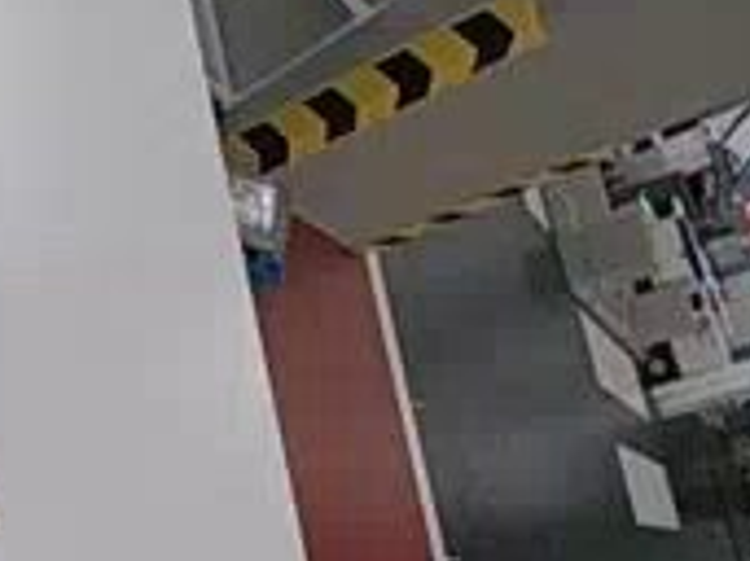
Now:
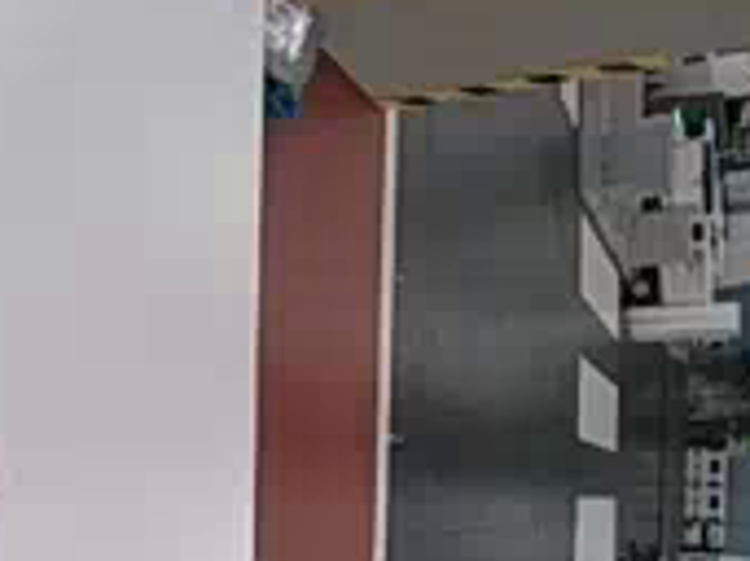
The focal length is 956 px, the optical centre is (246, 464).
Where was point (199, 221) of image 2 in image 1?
[199, 349]
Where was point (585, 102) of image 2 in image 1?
[551, 207]
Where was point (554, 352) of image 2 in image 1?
[590, 447]
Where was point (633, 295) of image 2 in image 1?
[652, 375]
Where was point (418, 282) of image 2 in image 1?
[437, 406]
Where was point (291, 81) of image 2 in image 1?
[271, 247]
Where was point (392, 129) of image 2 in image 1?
[375, 271]
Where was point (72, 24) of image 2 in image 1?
[52, 201]
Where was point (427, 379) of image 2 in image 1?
[470, 499]
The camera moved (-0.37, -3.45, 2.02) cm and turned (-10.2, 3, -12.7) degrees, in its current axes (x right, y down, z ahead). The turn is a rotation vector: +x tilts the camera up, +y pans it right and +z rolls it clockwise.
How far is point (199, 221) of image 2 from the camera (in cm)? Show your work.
In image 1: (199, 349)
Lens distortion: small
Without the rotation = (199, 349) rotated by (10.2, -3, 12.7) degrees = (193, 158)
Parallax in y = 158 - 221 = -63 px
Pixels from centre = 158 - 464 = -306 px
Depth = (focal length * move down - pixels from centre * move ahead) / parallax = (956 * (-3.45) - (-306) * 2.02) / (-63) = (-3298.2 - (-618.12)) / (-63) = -2680.08 / (-63) = 42.5 cm
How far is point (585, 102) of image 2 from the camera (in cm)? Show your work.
In image 1: (551, 207)
Lens distortion: small
Without the rotation = (551, 207) rotated by (10.2, -3, 12.7) degrees = (583, 94)
Parallax in y = 94 - 102 = -8 px, too small to triangulate
Depth by eye: about 619.0 cm
